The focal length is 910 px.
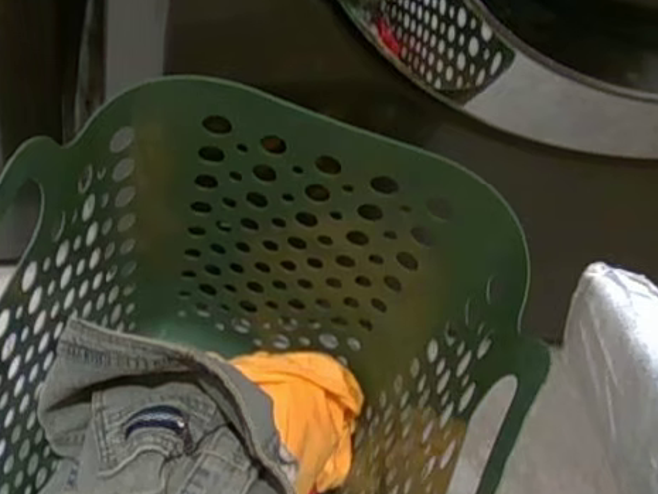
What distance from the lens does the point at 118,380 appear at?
634mm

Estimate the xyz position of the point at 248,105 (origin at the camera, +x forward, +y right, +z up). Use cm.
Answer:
(61.3, -5.6, 9.3)

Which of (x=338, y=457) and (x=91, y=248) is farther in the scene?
(x=338, y=457)

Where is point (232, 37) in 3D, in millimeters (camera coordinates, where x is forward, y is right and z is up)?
(586, -63, 131)

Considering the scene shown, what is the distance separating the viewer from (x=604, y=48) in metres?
0.595

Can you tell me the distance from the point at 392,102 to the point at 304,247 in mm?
140

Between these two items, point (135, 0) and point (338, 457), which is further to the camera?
point (338, 457)

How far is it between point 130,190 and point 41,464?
22.9cm

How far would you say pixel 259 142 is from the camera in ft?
2.091

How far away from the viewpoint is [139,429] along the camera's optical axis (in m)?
0.606

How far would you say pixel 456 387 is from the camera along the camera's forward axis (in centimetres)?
61.0

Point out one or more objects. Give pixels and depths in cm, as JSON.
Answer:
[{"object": "green laundry basket", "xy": [238, 191], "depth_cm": 68.2}]

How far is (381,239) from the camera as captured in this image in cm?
68.1

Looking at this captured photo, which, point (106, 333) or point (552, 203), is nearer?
point (106, 333)

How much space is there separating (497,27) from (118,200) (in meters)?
0.272

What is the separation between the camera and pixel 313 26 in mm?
569

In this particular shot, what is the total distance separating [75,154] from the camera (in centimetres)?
55.6

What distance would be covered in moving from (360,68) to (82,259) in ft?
0.734
